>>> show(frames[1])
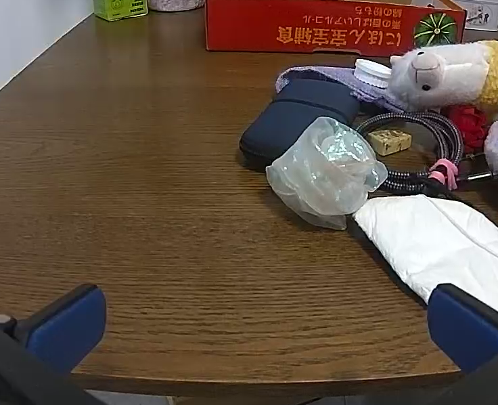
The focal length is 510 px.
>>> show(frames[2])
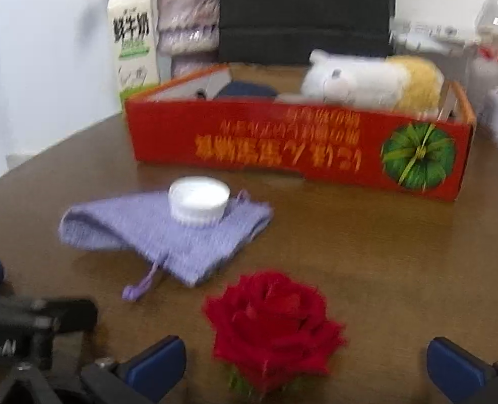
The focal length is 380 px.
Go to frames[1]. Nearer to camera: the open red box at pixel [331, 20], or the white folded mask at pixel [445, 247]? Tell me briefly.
It looks like the white folded mask is nearer.
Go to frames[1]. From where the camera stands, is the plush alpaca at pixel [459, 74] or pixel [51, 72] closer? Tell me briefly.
The plush alpaca at pixel [459, 74] sits closer.
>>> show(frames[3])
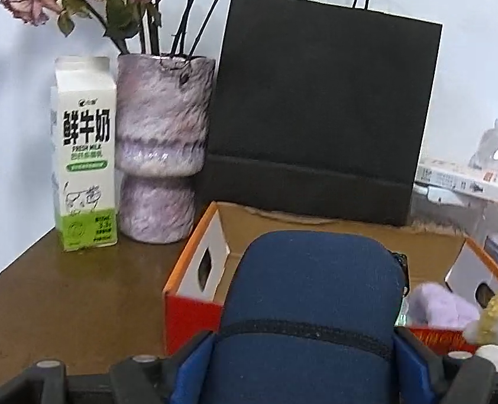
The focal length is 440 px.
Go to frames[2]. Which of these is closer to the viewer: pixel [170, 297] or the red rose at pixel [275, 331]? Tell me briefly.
The red rose at pixel [275, 331] sits closer.
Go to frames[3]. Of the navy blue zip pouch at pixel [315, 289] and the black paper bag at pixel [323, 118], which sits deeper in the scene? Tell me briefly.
I'd go with the black paper bag.
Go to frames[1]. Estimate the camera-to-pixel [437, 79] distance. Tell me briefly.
About 35.8 centimeters from the camera.
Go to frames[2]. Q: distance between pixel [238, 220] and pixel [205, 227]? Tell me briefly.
About 2.4 centimeters apart.
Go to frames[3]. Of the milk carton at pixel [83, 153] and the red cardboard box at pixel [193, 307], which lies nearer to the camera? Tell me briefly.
The red cardboard box is closer to the camera.
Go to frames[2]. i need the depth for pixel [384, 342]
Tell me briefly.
Its depth is about 16.2 centimeters.
